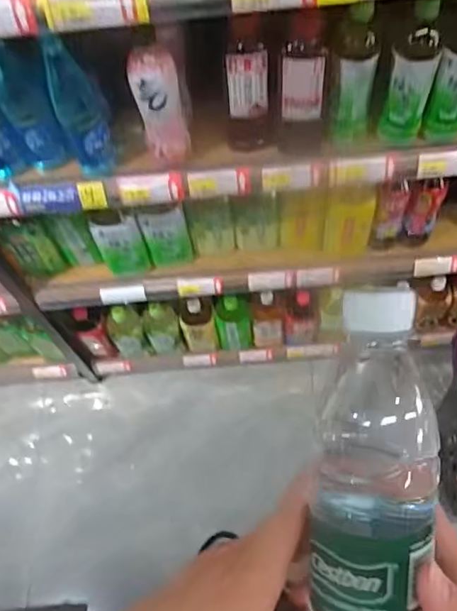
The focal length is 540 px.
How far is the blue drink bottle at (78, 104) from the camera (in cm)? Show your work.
Edge pixels: (46, 34), (110, 172)
True span ≈ 21.2 cm
Apparent span = √((110 − 46)² + (172 − 34)²) = 152 px
Distance = focal length × true span ÷ apparent span = 540 × 21.2 ÷ 152 = 75.3 cm
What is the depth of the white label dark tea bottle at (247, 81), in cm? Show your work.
Edge pixels: (245, 15), (248, 150)
True span ≈ 19.1 cm
Apparent span = √((248 − 245)² + (150 − 15)²) = 135 px
Distance = focal length × true span ÷ apparent span = 540 × 19.1 ÷ 135 = 76.4 cm
